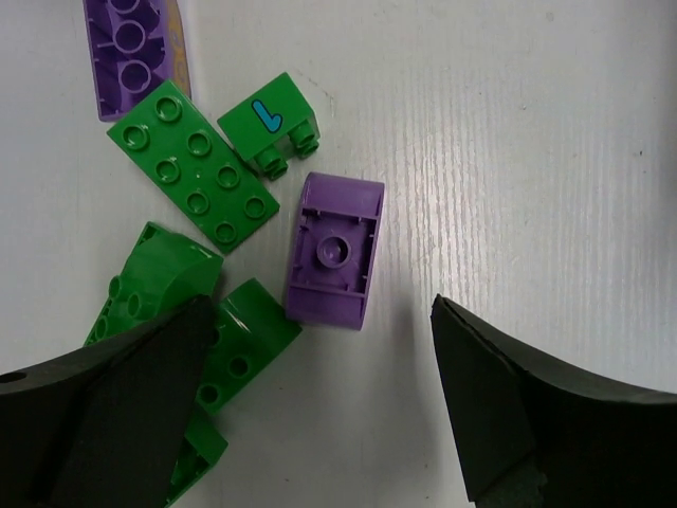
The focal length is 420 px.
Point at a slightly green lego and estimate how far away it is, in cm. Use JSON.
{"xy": [163, 134], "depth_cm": 15.5}
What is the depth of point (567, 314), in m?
0.178
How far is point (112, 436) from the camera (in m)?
0.084
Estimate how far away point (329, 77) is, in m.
0.180
